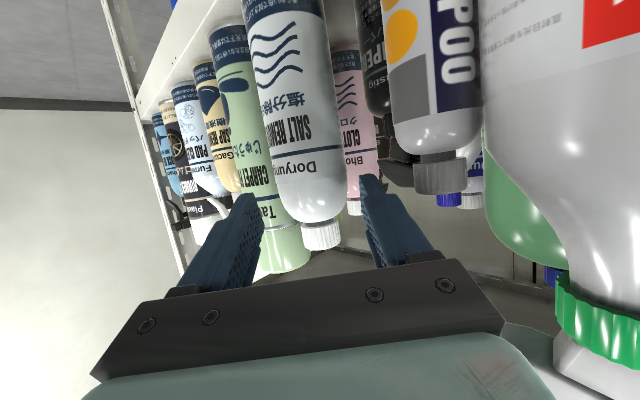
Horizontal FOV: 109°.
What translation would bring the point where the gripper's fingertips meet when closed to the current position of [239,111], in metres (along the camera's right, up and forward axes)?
(-0.062, 0.077, 0.043)

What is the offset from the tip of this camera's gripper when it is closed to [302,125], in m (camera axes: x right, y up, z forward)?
(-0.005, 0.051, 0.000)

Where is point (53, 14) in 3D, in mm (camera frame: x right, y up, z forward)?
(-932, 649, 801)

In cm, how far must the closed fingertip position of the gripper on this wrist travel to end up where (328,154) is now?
3.7

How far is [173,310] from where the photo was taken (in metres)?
0.06

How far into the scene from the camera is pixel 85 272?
61.54 inches

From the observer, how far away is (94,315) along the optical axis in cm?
159.6

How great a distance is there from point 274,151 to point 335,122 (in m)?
0.05

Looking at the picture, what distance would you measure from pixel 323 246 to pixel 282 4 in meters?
0.17

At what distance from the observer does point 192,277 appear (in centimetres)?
8.8

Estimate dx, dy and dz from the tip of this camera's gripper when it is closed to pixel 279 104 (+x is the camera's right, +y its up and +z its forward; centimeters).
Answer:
(-2.0, 6.5, 0.0)

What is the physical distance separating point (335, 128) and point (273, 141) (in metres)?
0.05

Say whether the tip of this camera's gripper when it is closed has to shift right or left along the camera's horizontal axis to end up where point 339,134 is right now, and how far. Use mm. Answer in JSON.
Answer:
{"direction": "right", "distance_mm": 22}

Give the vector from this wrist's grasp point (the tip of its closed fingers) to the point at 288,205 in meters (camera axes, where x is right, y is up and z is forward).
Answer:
(-0.017, -0.003, 0.021)

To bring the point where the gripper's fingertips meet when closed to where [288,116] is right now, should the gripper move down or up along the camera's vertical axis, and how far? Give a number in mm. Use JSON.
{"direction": "up", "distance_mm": 57}

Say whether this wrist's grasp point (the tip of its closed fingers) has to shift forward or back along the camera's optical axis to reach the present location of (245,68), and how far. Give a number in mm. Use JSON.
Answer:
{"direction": "forward", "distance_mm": 37}

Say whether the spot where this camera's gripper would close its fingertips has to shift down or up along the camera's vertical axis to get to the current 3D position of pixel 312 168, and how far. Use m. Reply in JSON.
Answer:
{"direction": "up", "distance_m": 0.023}

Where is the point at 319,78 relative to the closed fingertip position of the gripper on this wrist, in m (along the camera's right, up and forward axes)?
(0.007, 0.083, 0.000)

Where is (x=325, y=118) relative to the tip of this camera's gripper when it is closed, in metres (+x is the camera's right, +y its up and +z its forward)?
(0.011, 0.058, 0.005)

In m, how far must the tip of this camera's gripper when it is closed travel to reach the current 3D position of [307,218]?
0.02
